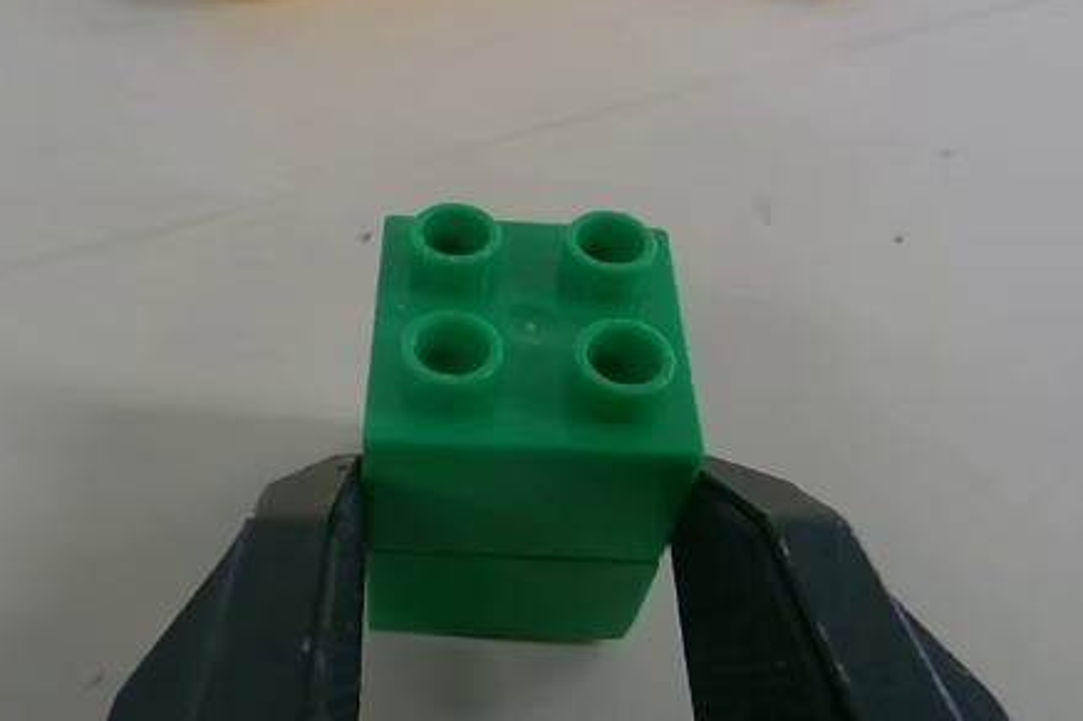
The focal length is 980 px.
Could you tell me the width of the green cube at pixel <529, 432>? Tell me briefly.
About 3.1cm.
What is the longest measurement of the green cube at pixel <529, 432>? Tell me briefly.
4.5cm.
